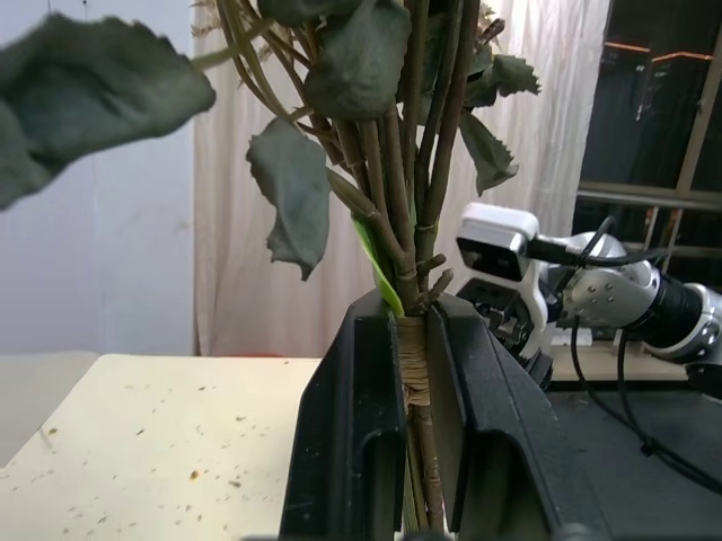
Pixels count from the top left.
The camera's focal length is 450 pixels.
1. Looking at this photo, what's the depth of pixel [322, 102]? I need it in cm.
7.7
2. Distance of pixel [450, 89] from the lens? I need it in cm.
8.5
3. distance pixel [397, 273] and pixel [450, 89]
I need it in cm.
3.7
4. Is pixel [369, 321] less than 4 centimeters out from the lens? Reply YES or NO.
NO.
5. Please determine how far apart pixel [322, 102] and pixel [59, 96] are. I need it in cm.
4.4
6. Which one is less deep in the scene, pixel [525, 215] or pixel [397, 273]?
pixel [397, 273]
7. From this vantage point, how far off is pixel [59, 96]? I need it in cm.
7.4
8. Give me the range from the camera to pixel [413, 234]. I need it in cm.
8.9
